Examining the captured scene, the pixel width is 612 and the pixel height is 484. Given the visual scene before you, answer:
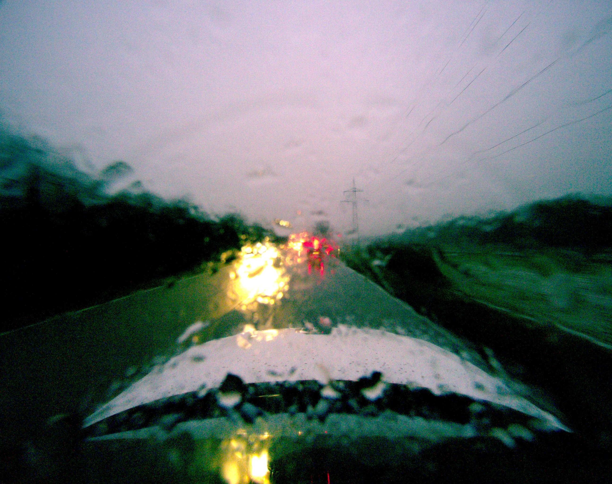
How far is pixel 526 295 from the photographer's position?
1844 centimetres

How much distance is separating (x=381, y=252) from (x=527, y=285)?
16.3 meters

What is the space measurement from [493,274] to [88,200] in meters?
39.5

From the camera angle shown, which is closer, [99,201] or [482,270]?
[99,201]

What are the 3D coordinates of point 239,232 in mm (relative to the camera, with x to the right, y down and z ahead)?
(-10062, -1180, 32455)

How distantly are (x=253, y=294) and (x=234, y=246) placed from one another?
983 inches

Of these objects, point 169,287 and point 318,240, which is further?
point 318,240

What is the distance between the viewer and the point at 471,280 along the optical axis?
25546 mm

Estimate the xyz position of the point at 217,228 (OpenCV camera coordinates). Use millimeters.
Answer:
(-10792, -1349, 26661)

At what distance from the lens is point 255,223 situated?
1961 inches

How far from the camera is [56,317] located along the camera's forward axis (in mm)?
5039

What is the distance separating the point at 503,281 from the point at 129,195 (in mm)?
34219

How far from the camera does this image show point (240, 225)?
3231cm

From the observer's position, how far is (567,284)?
21918 millimetres

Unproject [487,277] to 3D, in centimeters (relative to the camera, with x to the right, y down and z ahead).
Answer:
(2118, 434, 2735)

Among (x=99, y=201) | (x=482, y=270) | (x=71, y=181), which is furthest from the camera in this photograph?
(x=482, y=270)

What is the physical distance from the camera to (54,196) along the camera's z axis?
1021 cm

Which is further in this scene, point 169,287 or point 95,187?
point 95,187

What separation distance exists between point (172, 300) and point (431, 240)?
12775 mm

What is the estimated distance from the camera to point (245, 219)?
3615cm

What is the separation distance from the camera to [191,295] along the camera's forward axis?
22.7 feet

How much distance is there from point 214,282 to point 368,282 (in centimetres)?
598

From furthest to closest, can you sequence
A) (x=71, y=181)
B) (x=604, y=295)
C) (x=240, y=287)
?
(x=604, y=295)
(x=71, y=181)
(x=240, y=287)
